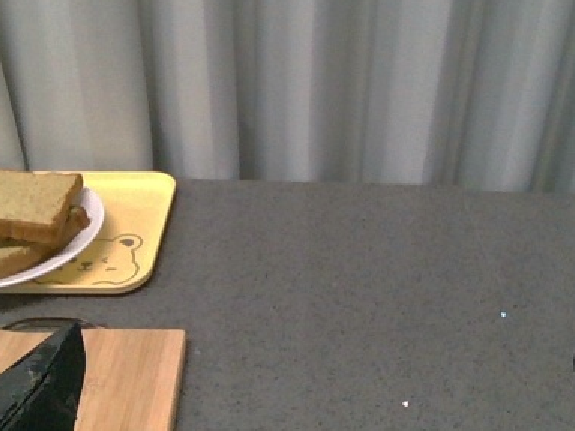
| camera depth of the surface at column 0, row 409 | 7.6 cm |
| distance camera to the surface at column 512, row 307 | 54.6 cm |
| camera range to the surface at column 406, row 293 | 56.0 cm |
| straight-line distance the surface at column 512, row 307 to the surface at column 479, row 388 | 11.2 cm |
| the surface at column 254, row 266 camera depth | 59.5 cm |
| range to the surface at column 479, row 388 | 46.3 cm |
